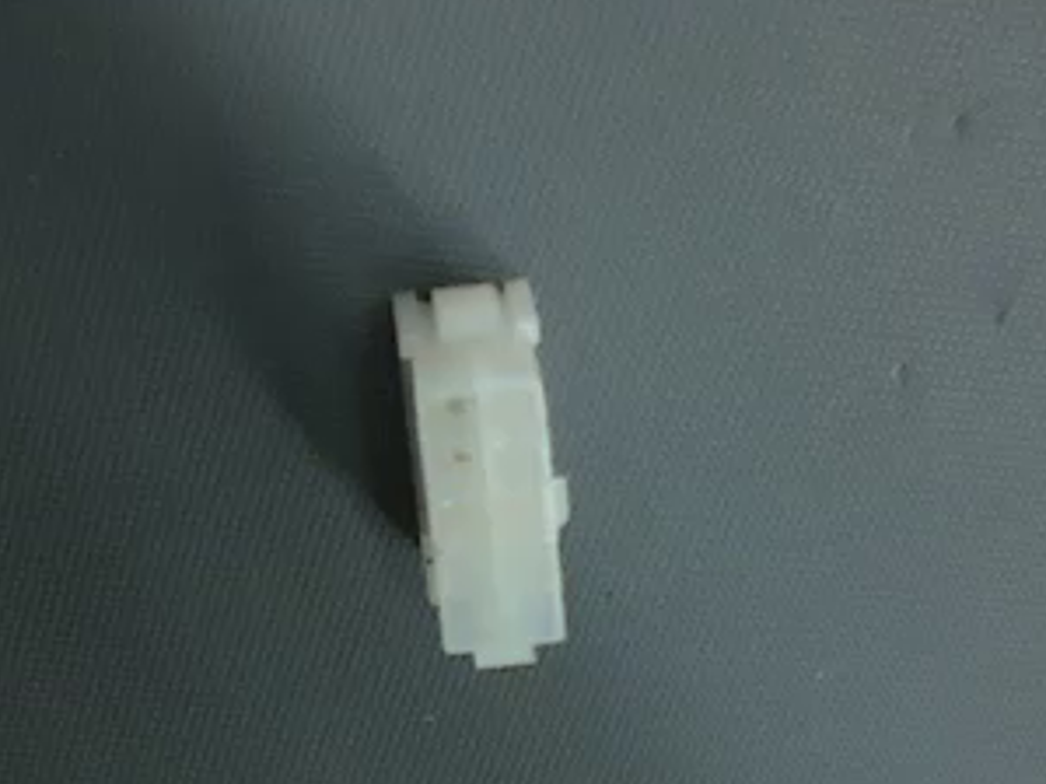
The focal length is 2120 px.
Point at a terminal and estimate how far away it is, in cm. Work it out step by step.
Location: (481, 474)
Edge pixels: (466, 286), (512, 665)
Size in the image = sqrt((512 - 466)^2 + (665 - 286)^2) = 382 px
Physical size ≈ 3.0 cm
Depth = focal length * physical size / size in the image = 2120 * 3.0 / 382 = 16.6 cm
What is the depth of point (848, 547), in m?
0.189
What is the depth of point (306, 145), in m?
0.172
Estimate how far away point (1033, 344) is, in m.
0.182
